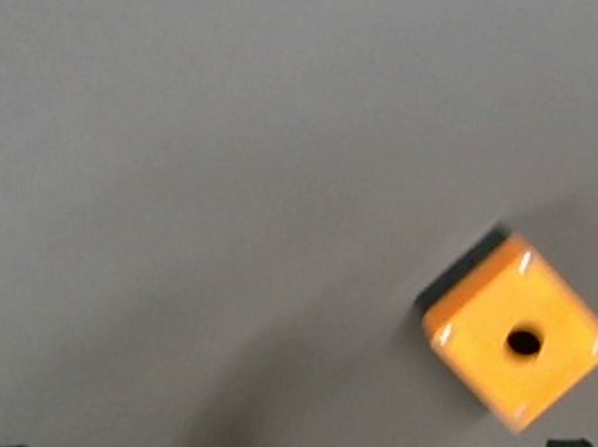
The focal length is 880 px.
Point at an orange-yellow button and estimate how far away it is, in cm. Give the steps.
Position in the image: (504, 319)
Opposite edges: (460, 375), (563, 280)
Size in the image = sqrt((563 - 460)^2 + (375 - 280)^2) = 140 px
True size: about 7.7 cm
Distance = focal length * true size / size in the image = 880 * 7.7 / 140 = 48.4 cm
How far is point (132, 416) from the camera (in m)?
0.535
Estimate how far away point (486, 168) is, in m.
0.525
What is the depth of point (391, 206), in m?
0.525
